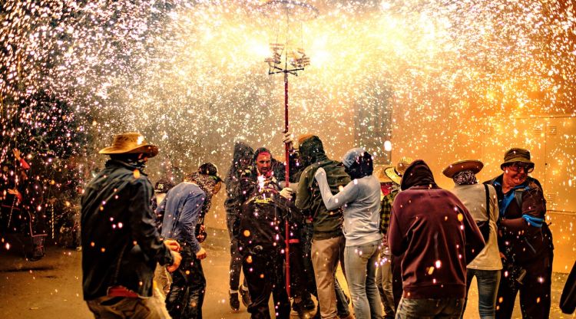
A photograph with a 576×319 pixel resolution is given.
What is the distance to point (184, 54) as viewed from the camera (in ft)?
44.6

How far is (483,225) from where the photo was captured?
414 cm

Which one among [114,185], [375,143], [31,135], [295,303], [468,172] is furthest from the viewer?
[31,135]

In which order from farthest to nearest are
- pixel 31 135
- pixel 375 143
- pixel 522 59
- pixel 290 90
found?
pixel 31 135
pixel 290 90
pixel 375 143
pixel 522 59

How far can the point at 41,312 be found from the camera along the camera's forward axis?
5648 millimetres

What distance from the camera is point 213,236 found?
469 inches

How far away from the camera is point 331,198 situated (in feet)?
15.1

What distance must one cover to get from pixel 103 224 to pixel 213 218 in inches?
374

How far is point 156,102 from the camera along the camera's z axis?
1421 cm

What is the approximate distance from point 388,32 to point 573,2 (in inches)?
143

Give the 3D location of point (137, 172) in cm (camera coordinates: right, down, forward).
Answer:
(-108, 9, 326)

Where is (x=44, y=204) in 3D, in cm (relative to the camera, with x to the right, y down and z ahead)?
(-561, 104, 1041)

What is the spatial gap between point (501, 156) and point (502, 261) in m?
4.14

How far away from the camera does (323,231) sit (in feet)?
15.8

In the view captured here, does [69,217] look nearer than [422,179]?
No

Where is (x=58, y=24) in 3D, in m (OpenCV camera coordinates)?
(-7.01, -4.12, 13.80)

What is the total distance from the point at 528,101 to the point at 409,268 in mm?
6335

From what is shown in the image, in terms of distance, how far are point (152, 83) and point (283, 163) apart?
9.00 meters

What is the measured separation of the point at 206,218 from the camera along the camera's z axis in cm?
1248

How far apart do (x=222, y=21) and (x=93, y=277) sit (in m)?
10.6

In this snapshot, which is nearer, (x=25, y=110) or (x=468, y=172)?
(x=468, y=172)

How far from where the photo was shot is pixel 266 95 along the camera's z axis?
12.4 m

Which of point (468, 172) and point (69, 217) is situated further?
point (69, 217)
